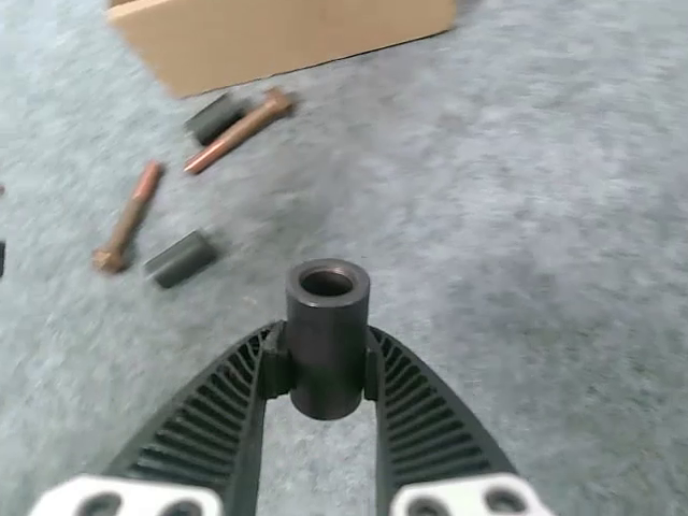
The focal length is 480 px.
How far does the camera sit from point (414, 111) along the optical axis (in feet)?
0.892

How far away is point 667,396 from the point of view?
190mm

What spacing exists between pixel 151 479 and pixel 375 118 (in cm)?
23.5

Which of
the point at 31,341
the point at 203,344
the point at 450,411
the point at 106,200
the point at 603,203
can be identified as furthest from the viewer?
the point at 106,200

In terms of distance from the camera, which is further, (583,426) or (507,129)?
(507,129)

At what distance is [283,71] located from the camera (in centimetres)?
30.6

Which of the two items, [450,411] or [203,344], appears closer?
[450,411]

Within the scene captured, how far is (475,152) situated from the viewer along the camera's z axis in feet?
0.827

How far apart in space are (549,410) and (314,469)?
0.336 feet

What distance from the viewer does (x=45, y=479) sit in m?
0.239

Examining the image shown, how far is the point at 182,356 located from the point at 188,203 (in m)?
0.091

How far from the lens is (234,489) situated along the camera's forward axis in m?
0.077

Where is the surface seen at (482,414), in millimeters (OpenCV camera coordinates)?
(54, 66, 204)

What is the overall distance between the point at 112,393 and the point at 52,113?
0.729 feet

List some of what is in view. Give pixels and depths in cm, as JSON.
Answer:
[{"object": "sleeve", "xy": [328, 324], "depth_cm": 10.8}]

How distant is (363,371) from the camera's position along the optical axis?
0.396ft

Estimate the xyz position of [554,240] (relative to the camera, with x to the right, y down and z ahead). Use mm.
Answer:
(92, -8, 224)

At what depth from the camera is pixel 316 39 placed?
284mm
